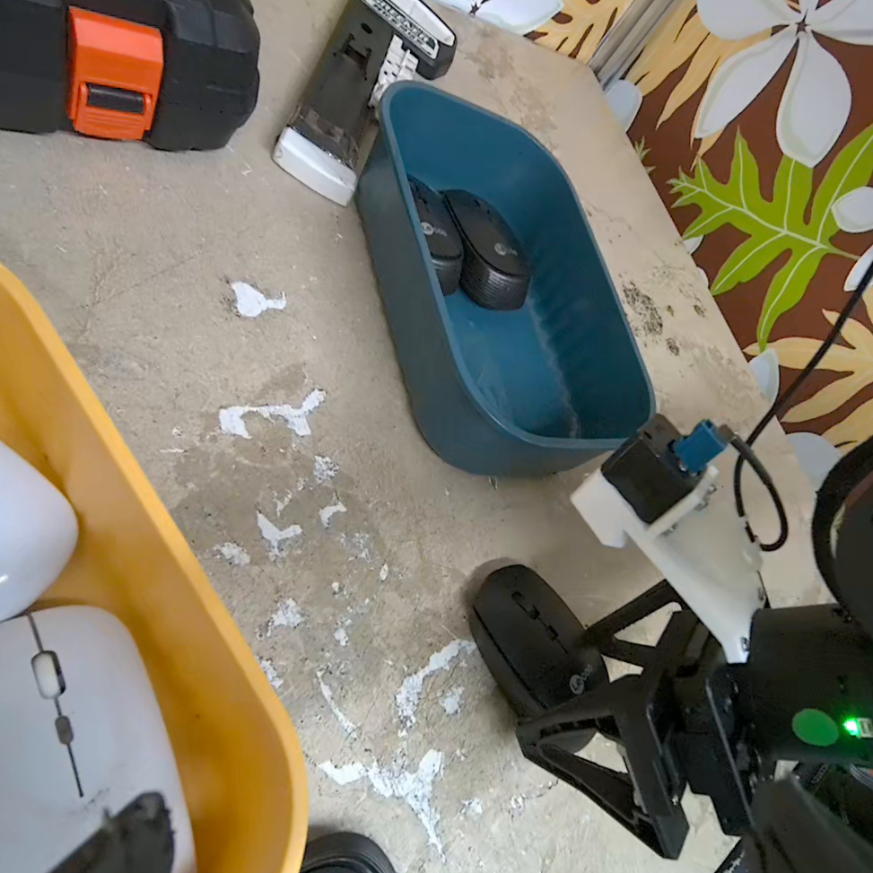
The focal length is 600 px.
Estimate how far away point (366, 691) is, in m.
0.282
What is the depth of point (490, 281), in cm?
41.9
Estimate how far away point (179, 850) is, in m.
0.198
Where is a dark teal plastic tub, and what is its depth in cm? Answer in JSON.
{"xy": [527, 383], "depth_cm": 43.4}
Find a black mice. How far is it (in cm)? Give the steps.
Location: (497, 271)
Opposite edges: (482, 199), (500, 310)
Size in pixels = √((500 − 482)² + (310 − 199)²) = 112 px
Physical size ≈ 8.2 cm
Depth = focal length × physical size ÷ size in pixels = 600 × 8.2 ÷ 112 = 43.9 cm
